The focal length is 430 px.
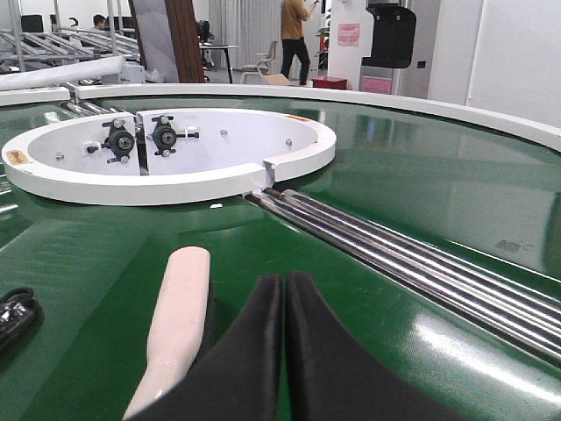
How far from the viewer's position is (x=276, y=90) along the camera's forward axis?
1.68 metres

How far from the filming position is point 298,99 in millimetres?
1638

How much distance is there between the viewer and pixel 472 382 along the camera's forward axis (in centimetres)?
32.8

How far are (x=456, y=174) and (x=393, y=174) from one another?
116 millimetres

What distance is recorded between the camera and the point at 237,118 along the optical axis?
1.14m

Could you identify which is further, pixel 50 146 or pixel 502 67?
pixel 502 67

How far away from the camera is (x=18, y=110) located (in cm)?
127.5

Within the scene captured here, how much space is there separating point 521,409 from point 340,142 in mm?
773

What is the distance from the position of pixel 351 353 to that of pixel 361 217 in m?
0.55

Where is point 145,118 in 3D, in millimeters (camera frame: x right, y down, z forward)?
(-341, -192, 1084)

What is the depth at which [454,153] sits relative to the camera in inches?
37.34

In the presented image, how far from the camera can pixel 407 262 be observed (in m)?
0.50

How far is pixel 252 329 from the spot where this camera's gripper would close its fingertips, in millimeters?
35

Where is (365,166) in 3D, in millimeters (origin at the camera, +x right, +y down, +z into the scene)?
(164, -58, 850)

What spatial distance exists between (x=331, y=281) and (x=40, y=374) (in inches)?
10.70

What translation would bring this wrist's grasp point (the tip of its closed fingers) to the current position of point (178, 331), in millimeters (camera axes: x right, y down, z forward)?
(-70, 61, 171)

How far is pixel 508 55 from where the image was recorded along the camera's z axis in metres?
3.13

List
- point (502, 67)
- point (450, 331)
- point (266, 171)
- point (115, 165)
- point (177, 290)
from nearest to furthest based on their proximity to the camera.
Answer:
point (177, 290), point (450, 331), point (266, 171), point (115, 165), point (502, 67)

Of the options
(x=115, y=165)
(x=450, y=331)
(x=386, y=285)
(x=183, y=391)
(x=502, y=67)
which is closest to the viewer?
(x=183, y=391)

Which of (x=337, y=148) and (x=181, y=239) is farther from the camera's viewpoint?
(x=337, y=148)

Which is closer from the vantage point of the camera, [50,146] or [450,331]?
[450,331]

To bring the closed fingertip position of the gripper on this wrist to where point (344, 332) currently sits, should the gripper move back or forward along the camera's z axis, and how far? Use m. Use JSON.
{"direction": "back", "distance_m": 0.036}

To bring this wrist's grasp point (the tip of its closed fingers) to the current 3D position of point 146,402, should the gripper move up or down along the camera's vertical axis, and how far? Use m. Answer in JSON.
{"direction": "down", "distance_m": 0.079}

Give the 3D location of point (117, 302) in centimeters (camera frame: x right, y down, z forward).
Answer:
(-15.7, 10.2, 41.6)

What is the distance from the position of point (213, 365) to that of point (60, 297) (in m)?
0.41

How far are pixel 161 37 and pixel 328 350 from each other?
2218mm

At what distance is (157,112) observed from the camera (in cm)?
110.7
